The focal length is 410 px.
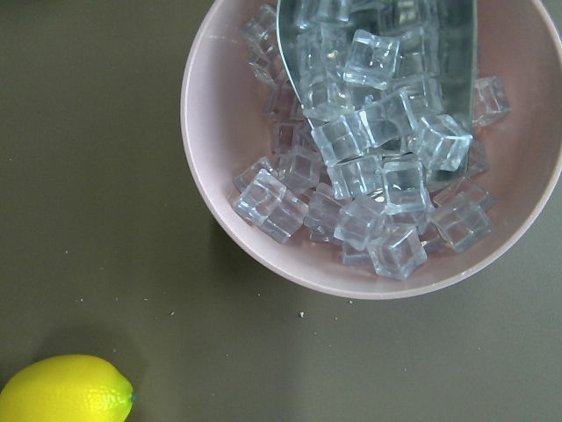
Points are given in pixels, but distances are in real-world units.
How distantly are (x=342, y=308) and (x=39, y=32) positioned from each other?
330mm

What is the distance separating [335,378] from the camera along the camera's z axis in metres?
0.30

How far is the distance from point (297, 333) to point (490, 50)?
23.2 centimetres

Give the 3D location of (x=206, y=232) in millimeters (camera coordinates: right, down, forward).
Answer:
(-59, 18, 316)

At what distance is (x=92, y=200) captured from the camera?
0.32m

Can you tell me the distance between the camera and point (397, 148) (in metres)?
0.22

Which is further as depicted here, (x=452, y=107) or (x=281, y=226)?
(x=281, y=226)

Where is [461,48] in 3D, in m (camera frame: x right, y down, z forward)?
(0.092, -0.083, 0.209)

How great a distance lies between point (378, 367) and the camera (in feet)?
0.99

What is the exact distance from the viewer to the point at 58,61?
33.0 centimetres

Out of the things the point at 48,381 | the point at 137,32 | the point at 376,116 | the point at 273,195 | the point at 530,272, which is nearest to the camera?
the point at 376,116

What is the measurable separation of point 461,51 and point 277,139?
12.9 cm

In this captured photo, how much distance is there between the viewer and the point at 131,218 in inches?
12.65

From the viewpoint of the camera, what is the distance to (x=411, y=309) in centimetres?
30.2

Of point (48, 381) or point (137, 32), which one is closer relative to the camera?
point (48, 381)

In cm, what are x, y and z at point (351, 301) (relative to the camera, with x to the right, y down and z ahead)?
(5.2, 6.9, 30.5)

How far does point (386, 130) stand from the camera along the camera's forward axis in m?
0.22

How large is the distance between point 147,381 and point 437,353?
22.2 centimetres

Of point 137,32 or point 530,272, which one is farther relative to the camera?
point 137,32

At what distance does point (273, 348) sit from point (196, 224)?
4.41 inches

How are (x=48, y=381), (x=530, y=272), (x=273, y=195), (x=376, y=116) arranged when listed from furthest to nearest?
(x=530, y=272) → (x=48, y=381) → (x=273, y=195) → (x=376, y=116)

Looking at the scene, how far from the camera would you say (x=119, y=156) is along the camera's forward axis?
32.4 centimetres

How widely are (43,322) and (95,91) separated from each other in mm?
189
